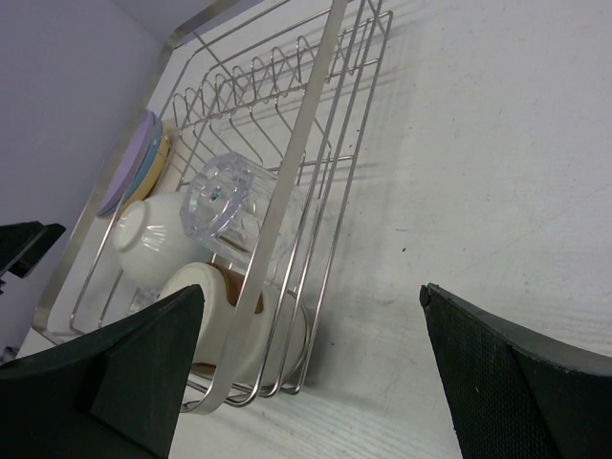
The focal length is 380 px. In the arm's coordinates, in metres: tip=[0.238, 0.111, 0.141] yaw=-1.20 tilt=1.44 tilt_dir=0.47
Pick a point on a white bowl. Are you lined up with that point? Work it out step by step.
White bowl: at (154, 248)
Going straight down, the gripper lands at: (437, 346)
Offset right in the picture ≈ -0.227 m
Offset up in the picture ≈ 0.110 m
Picture right, in the arm's axes = (cos(yaw), sin(yaw)) = (cos(-1.20), sin(-1.20)) = (0.362, -0.932)
Picture up, in the arm's axes = (-sin(yaw), cos(yaw)) = (0.932, 0.362)
Move = offset right × picture right + offset up × picture up = -0.227 × (0.362, -0.932) + 0.110 × (0.932, 0.362) = (0.020, 0.251) m
New position = tip + move = (0.238, 0.111) + (0.020, 0.251) = (0.258, 0.362) m
Distance to move = √(0.020² + 0.251²) = 0.252 m
Lined up (within 0.02 m)? 0.252 ≥ 0.02, so no
